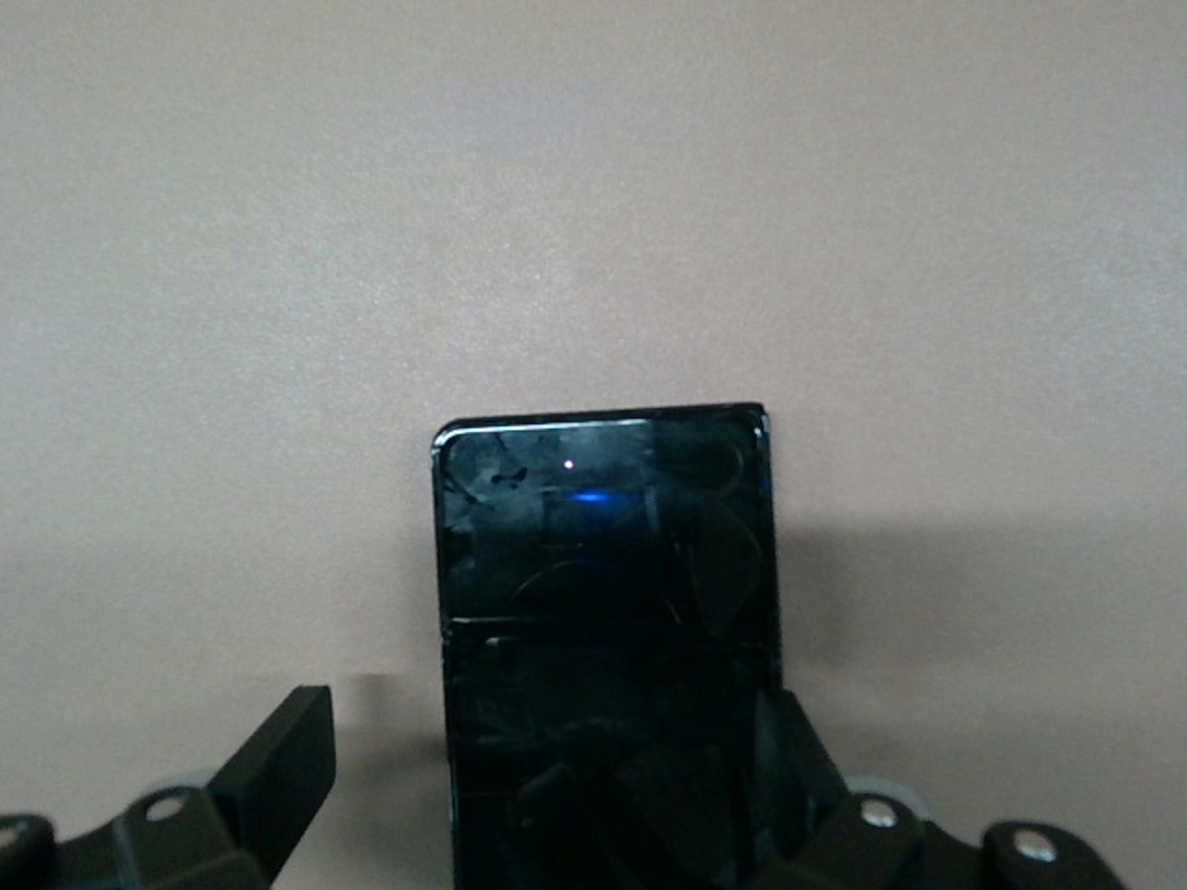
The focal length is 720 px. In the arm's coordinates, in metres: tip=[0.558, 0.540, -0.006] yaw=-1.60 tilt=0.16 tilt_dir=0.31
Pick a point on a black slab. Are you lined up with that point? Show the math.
Black slab: pixel (603, 649)
Where the gripper would land: (551, 709)
Offset right in the image: about 0.013 m
Offset up in the image: about 0.017 m
Image right, in the arm's axes = (cos(yaw), sin(yaw)) = (cos(-1.60), sin(-1.60)) = (-0.029, -1.000)
Image up, in the arm's axes = (-sin(yaw), cos(yaw)) = (1.000, -0.029)
Move = offset right * image right + offset up * image up = 0.013 * (-0.029, -1.000) + 0.017 * (1.000, -0.029) = (0.017, -0.013) m
New position = tip + move = (0.558, 0.540) + (0.017, -0.013) = (0.575, 0.527) m
Length of the move = sqrt(0.017^2 + (-0.013)^2) = 0.021 m
Lined up (within 0.02 m)? 0.021 >= 0.02, so no
